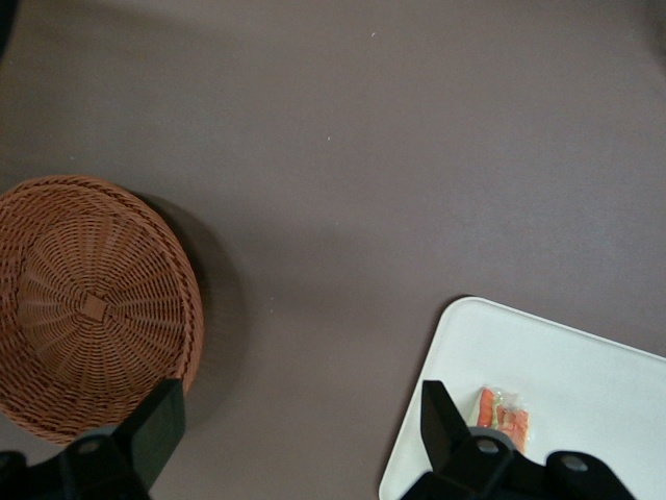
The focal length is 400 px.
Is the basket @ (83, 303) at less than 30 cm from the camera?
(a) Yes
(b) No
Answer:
(b)
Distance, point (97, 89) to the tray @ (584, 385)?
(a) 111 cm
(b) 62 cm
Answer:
(b)
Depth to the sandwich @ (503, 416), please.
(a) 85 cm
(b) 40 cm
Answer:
(b)
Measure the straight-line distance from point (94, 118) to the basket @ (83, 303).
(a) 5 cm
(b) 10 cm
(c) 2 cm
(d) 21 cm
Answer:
(d)
